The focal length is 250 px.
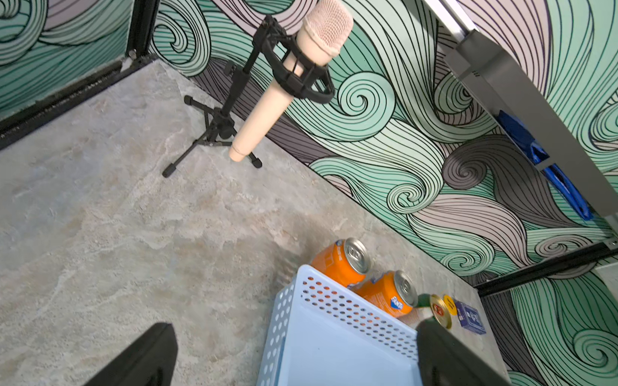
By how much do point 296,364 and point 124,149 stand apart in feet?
1.23

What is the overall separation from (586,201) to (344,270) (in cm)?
46.2

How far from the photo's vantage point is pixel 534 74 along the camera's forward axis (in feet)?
1.61

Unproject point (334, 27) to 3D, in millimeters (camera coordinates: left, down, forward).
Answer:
(-24, -151, 246)

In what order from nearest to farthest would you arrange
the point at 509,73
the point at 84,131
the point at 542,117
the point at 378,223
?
the point at 84,131, the point at 509,73, the point at 542,117, the point at 378,223

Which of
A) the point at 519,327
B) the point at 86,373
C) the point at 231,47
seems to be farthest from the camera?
the point at 519,327

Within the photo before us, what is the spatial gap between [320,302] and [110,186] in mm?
329

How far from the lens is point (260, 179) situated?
19.49 inches

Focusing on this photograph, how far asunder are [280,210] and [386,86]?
1.082ft

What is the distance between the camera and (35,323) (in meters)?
0.21

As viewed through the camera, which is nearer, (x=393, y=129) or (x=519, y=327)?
(x=393, y=129)

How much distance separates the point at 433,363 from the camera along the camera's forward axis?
3.42 inches

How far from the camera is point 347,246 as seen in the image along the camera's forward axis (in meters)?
0.37

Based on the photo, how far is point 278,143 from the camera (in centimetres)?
63.5

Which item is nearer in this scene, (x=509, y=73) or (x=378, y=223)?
(x=509, y=73)

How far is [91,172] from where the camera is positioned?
0.31 metres

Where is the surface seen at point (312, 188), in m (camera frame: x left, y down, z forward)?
(-0.007, -0.009, 0.593)

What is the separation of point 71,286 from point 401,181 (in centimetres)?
66.8

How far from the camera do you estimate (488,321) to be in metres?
0.85

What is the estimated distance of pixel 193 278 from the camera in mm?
321

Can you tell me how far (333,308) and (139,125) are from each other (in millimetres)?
409

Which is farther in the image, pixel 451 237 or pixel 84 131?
pixel 451 237

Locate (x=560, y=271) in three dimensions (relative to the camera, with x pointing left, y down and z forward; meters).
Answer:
(-0.737, 0.215, 0.785)
